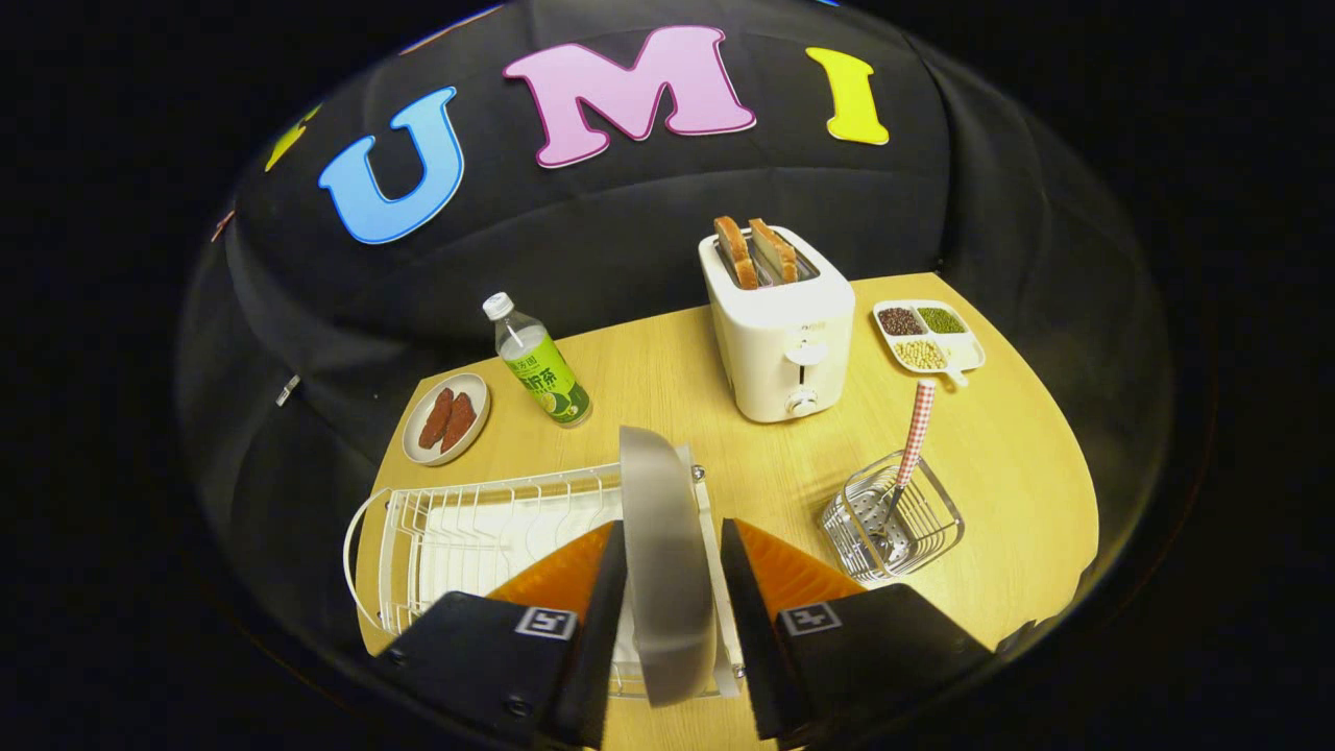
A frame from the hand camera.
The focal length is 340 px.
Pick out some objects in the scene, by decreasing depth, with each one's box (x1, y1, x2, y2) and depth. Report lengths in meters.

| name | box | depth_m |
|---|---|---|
| white divided plate | [403, 373, 490, 466] | 0.520 |
| reddish brown food | [441, 393, 476, 454] | 0.464 |
| reddish brown food | [418, 388, 455, 449] | 0.459 |
| white divided plate | [872, 299, 986, 386] | 0.346 |
| green labeled bottle | [483, 292, 591, 428] | 0.326 |
| white dish rack | [343, 446, 745, 697] | 0.323 |
| bread slice | [749, 218, 798, 284] | 0.282 |
| bread slice | [713, 216, 759, 290] | 0.280 |
| white toaster | [699, 225, 855, 422] | 0.271 |
| metal wire basket | [821, 451, 965, 583] | 0.252 |
| red checkered handle utensil | [896, 379, 936, 488] | 0.184 |

